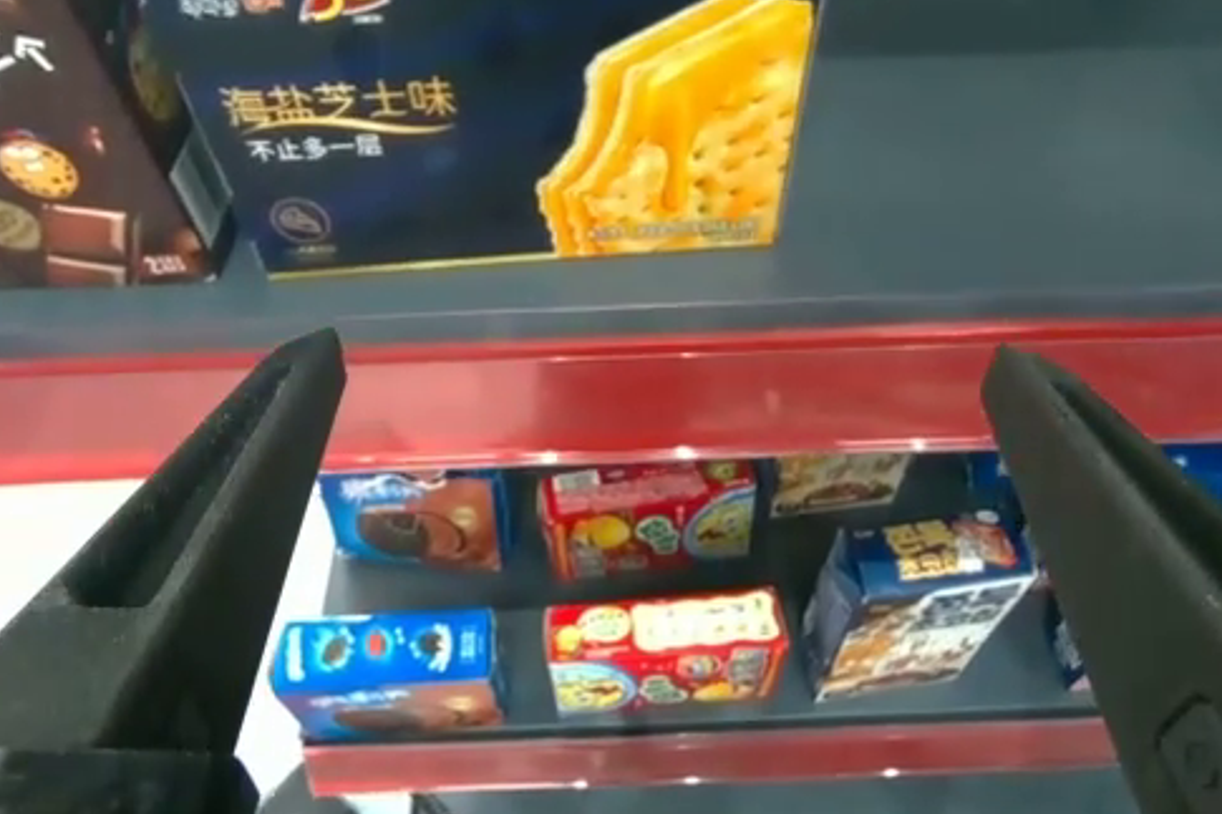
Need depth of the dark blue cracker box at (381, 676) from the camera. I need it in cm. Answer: 47.7 cm
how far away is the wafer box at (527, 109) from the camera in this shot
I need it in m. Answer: 0.193 m
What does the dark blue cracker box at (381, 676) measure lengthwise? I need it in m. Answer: 0.130 m
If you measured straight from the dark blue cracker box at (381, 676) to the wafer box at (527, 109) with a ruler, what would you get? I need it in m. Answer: 0.376 m
